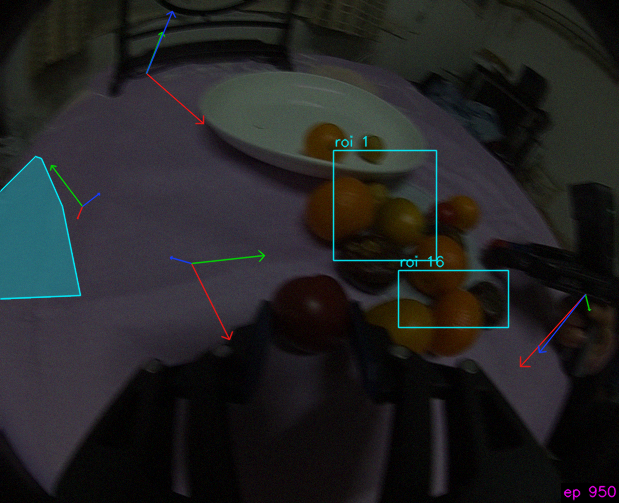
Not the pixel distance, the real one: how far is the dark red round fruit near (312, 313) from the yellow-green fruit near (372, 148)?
18.7 cm
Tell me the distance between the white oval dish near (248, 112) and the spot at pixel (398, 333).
26.2 cm
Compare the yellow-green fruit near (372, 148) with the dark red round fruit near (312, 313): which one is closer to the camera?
the dark red round fruit
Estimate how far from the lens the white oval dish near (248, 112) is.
23.6 cm
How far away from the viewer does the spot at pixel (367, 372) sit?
7.2 cm
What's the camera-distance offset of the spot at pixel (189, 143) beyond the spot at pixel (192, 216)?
4.2 cm
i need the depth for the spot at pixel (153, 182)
15.3 cm
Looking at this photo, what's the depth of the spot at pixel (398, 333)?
10.3 cm
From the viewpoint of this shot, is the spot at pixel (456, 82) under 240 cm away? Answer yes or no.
yes
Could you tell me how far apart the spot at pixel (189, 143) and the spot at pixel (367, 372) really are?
22.5 cm
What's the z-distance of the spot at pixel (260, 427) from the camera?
8.8 cm
